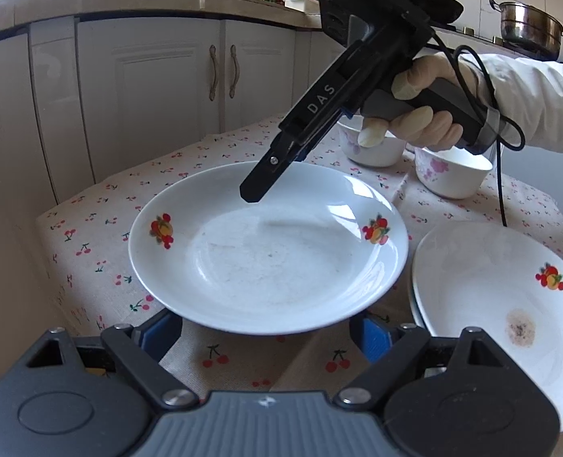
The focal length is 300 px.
Distance of pixel (417, 114) from the lens?
[A] 430mm
[B] 198mm
[B]
I need to know: is pixel (94, 227) nearer the camera than pixel (122, 301) is?
[A] No
[B] Yes
[A]
How far away does pixel (402, 352) sit from the point where this was shot?
[A] 50mm
[B] 21mm
[C] 33mm
[D] 77mm
[D]
Need depth of pixel (158, 449) from the camera.
[A] 27mm
[B] 42mm
[B]
